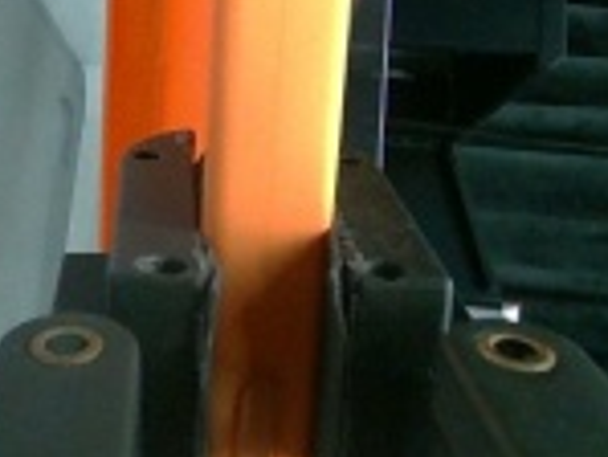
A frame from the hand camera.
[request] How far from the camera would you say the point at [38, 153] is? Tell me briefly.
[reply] Around 29 cm.
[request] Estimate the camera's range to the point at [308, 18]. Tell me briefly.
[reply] It's 6 cm away.
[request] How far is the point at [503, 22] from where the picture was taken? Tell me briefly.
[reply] Around 133 cm.
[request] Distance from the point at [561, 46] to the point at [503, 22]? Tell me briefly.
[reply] It's about 9 cm.
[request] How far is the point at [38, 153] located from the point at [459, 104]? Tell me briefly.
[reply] About 146 cm, straight-line.
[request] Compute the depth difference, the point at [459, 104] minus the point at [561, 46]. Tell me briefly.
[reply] Around 35 cm, I think.
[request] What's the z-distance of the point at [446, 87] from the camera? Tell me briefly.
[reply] The camera is 167 cm from the point at [446, 87].
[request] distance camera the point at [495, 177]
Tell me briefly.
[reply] It's 195 cm away.
